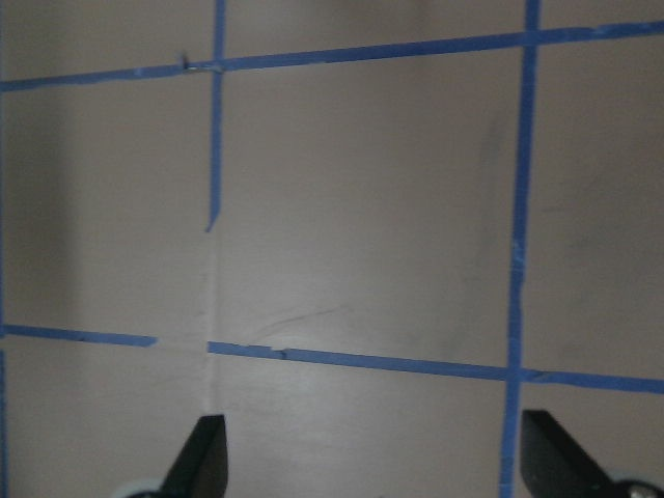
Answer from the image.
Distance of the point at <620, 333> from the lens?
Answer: Roughly 33.2 centimetres.
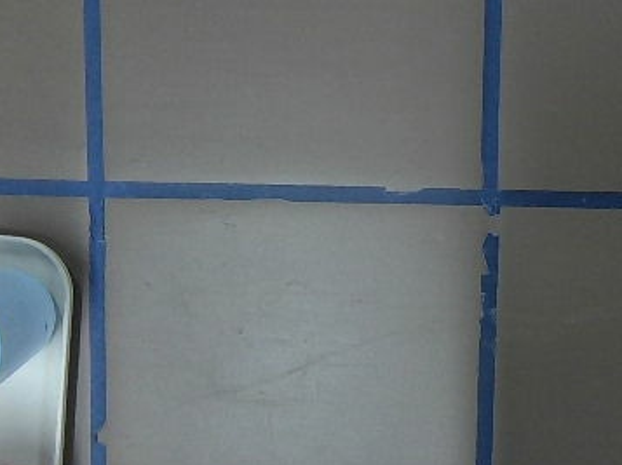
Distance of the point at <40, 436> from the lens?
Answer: Roughly 53.1 centimetres.
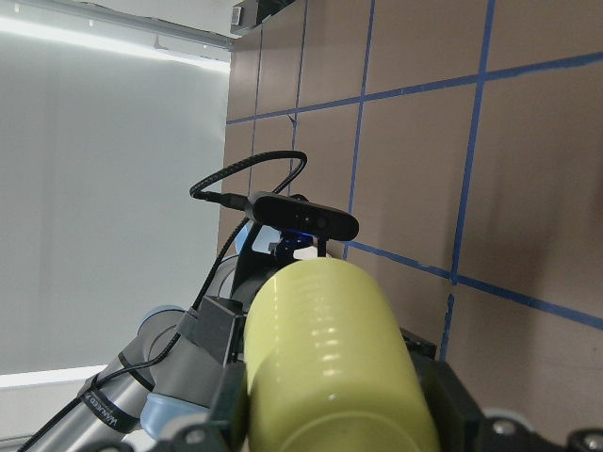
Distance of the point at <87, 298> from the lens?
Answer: Roughly 136.1 centimetres.
